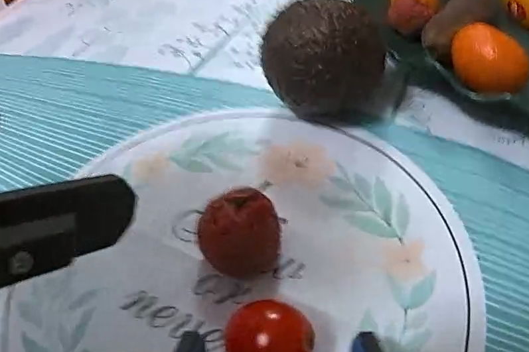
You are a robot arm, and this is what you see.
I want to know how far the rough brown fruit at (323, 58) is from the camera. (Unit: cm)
16.3 centimeters
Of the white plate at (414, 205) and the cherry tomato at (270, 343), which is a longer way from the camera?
the white plate
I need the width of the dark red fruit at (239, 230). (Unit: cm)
3.1 centimeters
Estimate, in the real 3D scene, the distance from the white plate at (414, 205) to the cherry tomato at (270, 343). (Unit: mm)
92 millimeters
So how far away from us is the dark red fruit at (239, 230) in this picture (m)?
0.137 meters
